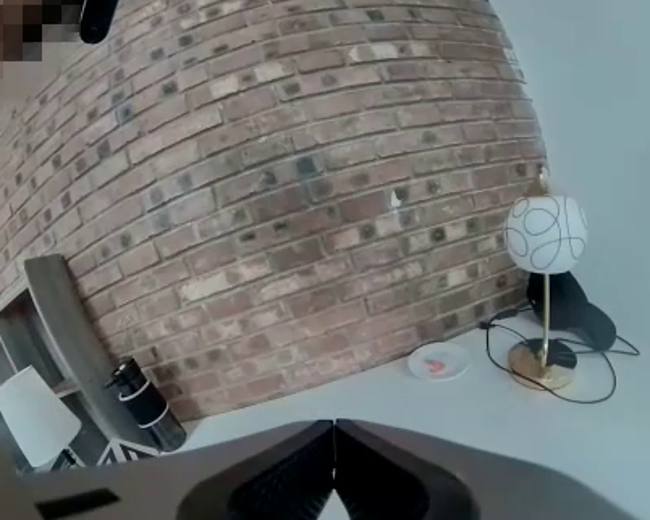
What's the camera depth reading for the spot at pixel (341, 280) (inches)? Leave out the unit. 22.1
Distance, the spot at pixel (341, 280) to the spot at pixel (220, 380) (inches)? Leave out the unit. 16.1
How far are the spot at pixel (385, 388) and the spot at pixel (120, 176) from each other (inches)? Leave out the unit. 31.4
